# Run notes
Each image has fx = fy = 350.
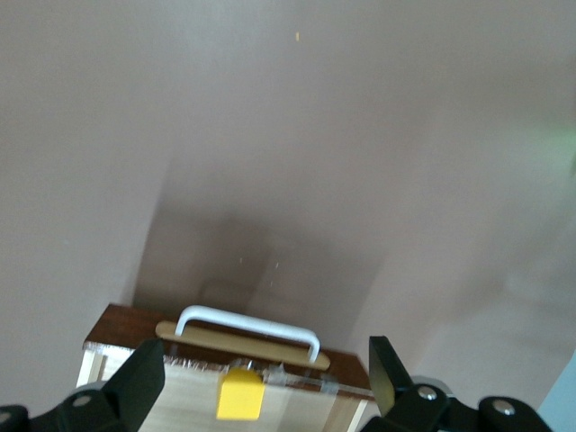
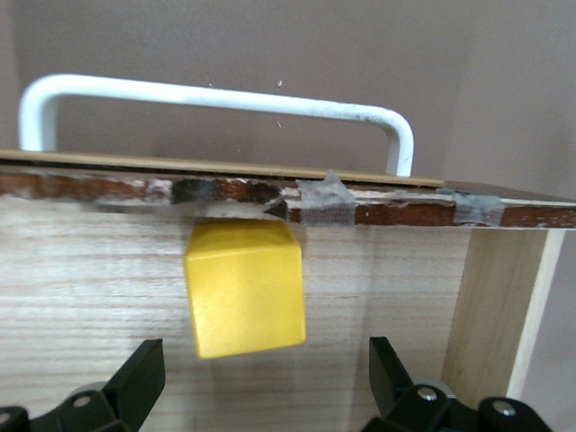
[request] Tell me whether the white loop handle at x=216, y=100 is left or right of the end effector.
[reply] Left.
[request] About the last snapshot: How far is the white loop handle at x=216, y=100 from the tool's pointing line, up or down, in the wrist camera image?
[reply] Up by 109 mm.
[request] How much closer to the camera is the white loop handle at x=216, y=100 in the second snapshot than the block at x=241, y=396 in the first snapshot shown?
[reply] 242 mm.
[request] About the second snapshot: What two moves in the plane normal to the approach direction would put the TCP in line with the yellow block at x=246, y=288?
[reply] Left by 7 mm and up by 33 mm.
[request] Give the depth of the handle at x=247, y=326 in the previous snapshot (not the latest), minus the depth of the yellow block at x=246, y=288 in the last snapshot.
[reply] 241 mm.
